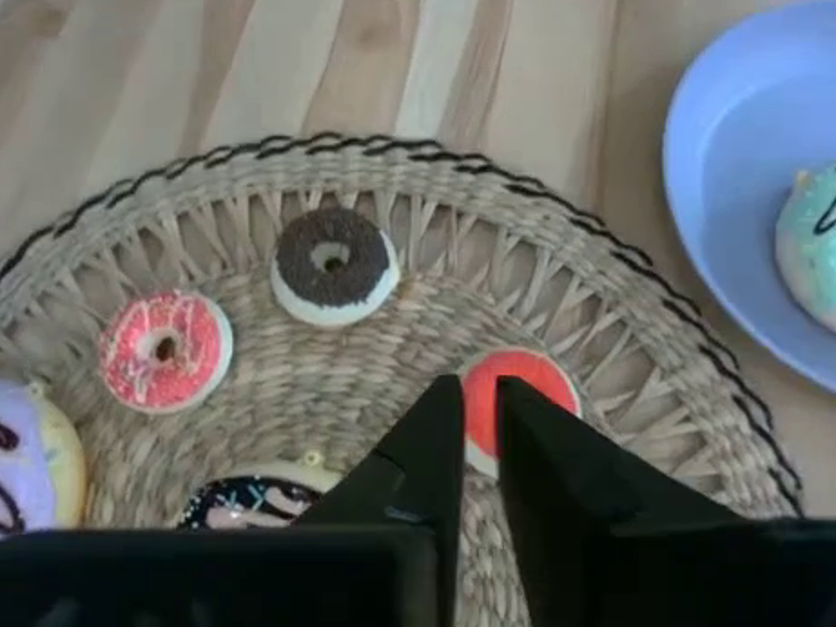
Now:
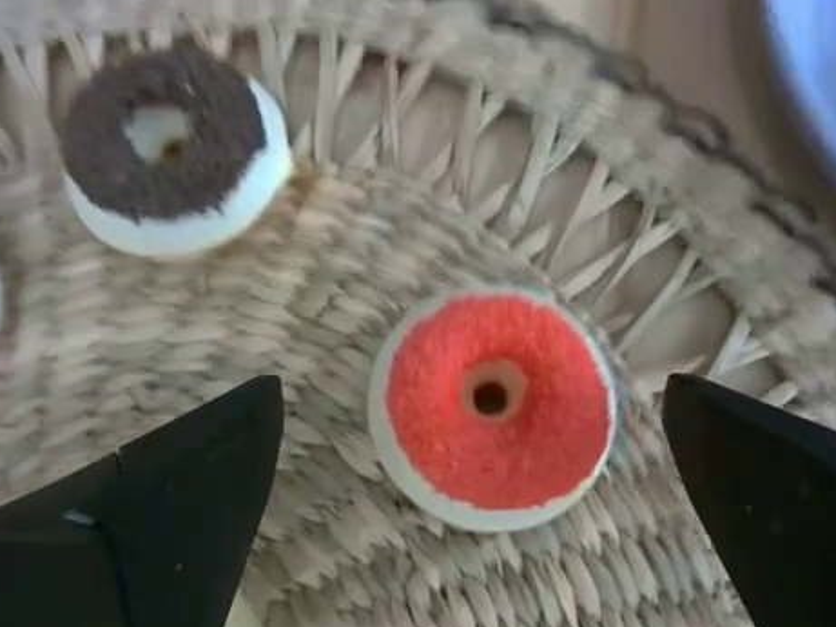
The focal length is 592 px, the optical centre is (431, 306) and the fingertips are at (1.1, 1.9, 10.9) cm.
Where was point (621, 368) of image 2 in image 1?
[586, 396]
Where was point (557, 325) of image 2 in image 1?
[550, 369]
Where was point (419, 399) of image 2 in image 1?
[477, 407]
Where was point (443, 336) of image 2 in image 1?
[488, 373]
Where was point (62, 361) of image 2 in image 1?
[264, 384]
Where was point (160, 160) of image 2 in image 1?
[326, 271]
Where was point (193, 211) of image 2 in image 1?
[351, 301]
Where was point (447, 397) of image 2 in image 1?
[490, 406]
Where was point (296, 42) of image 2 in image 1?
[396, 198]
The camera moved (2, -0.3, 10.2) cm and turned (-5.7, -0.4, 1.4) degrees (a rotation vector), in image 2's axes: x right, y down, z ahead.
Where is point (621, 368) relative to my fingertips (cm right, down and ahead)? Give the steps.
In image 1: (586, 396)
Lens distortion: small
Without the rotation = (586, 396) rotated by (5.7, 0.4, -1.4) degrees = (590, 333)
Parallax in y = 333 - 368 = -35 px
Pixels from centre = 333 - 306 = 27 px
Depth = (focal length * move down - pixels from centre * move ahead) / parallax = (592 * (-0.3) - 27 * 10.2) / (-35) = (-177.6 - 275.4) / (-35) = -453 / (-35) = 12.9 cm
Right of the camera = (x - centre x) * depth / focal length = (621 - 431) * 12.9 / 592 = 4.1 cm
Down from the camera = (y - centre y) * depth / focal length = (368 - 306) * 12.9 / 592 = 1.4 cm
Offset = (right, down, depth) - fingertips = (4.1, 1.4, 12.9) - (1.1, 1.9, 10.9) = (3.0, -0.5, 2.0) cm
Between the fingers? no
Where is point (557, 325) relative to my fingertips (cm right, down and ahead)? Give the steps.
In image 1: (550, 369)
Lens distortion: small, but the parallax is too slight for a reliable depth
Depth ≈ 11.6 cm
Right of the camera = (x - centre x) * depth / focal length = (557 - 431) * 11.6 / 592 = 2.5 cm
Down from the camera = (y - centre y) * depth / focal length = (325 - 306) * 11.6 / 592 = 0.4 cm
Offset = (right, down, depth) - fingertips = (2.5, 0.4, 11.6) - (1.1, 1.9, 10.9) = (1.4, -1.5, 0.7) cm
Between the fingers? maybe
